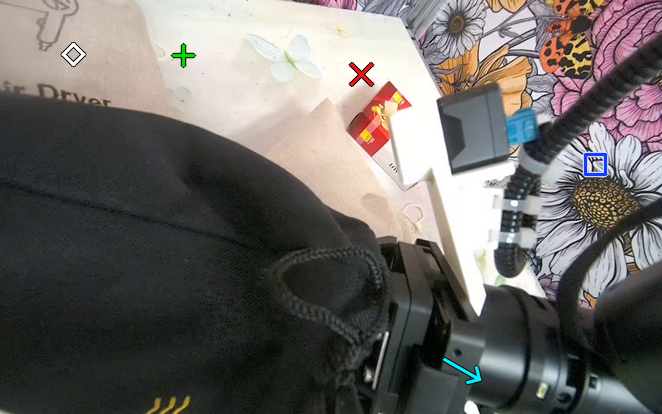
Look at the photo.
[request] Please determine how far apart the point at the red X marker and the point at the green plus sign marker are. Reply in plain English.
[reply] The straight-line distance between the point at the red X marker and the point at the green plus sign marker is 11.6 inches.
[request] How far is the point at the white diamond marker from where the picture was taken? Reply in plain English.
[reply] Relative to the camera, the point at the white diamond marker sits at a depth of 10.1 inches.
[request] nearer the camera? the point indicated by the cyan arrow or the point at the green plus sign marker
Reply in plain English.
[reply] Depth-wise, of the point indicated by the cyan arrow and the point at the green plus sign marker, the nearer is the point indicated by the cyan arrow.
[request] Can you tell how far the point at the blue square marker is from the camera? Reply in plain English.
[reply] From where the picture was taken, the point at the blue square marker is about 21.5 inches away.
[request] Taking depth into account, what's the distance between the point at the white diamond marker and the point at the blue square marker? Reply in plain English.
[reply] Straight-line distance, the point at the white diamond marker to the point at the blue square marker: 29.4 inches.
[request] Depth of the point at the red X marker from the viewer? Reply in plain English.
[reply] The camera's distance to the point at the red X marker comes out to 21.9 inches.
